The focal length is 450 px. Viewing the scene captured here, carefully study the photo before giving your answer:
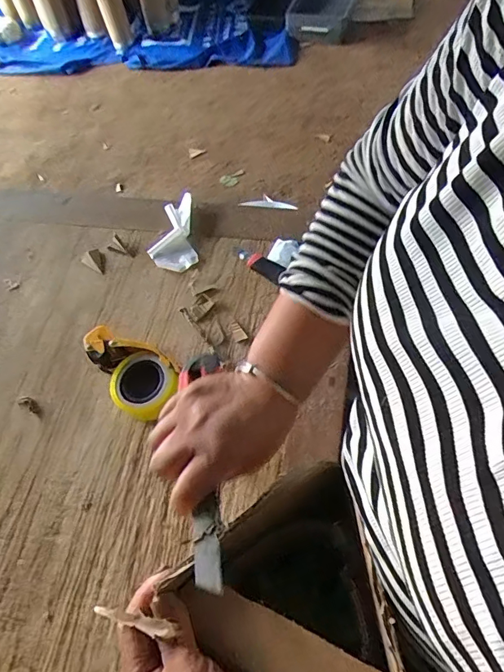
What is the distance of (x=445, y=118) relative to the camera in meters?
0.26

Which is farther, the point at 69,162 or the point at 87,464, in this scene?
the point at 69,162

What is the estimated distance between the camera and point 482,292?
18.0 centimetres

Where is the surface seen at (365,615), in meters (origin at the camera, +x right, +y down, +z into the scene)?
(0.078, 0.193, 0.309)

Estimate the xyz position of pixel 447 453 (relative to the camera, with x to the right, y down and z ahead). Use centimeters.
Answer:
(7.6, 4.6, 17.4)

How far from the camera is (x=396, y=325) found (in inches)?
8.48

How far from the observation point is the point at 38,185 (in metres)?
1.78

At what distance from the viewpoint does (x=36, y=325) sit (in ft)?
2.66

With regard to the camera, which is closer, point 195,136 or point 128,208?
point 128,208

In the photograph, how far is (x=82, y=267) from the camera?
857mm

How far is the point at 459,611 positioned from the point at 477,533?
30mm

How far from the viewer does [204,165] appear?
6.194 ft

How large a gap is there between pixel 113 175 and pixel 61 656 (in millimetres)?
1688

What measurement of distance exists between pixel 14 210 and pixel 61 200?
0.291 ft

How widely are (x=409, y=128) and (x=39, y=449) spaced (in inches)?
26.96

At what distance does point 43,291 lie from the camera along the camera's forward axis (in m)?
0.84

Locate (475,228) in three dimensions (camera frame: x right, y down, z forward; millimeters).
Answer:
(93, -45, 186)

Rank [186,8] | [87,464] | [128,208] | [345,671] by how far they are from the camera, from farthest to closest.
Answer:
[186,8] → [128,208] → [87,464] → [345,671]

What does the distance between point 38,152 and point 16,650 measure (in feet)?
5.55

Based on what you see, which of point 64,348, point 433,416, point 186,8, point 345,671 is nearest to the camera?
point 433,416

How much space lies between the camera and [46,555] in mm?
639

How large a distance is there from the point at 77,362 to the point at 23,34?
191.6 centimetres

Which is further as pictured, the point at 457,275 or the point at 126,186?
the point at 126,186
